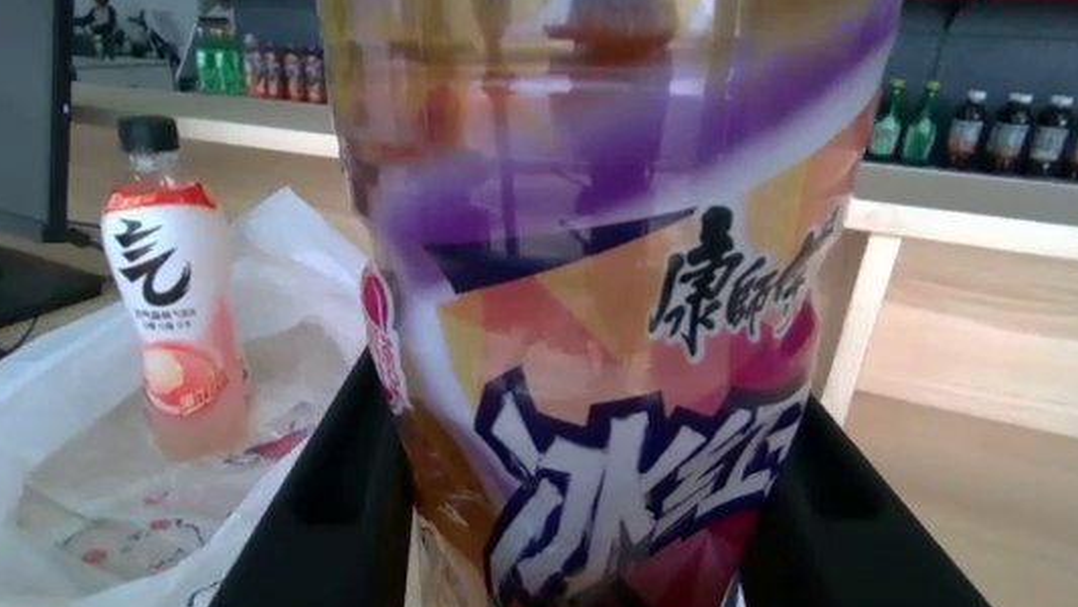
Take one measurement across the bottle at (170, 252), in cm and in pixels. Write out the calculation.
Actual size ~ 19.9 cm
Edges: (135, 117), (222, 452)
Size in pixels = sqrt((222 - 135)**2 + (452 - 117)**2) = 346 px
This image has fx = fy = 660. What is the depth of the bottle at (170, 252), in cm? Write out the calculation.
Distance = focal length * actual size / size in pixels = 660 * 19.9 / 346 = 38.0 cm
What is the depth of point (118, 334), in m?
0.417
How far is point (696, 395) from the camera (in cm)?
7.1
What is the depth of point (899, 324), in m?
0.484
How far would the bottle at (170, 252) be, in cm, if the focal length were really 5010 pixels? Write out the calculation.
Distance = focal length * actual size / size in pixels = 5010 * 19.9 / 346 = 288.1 cm
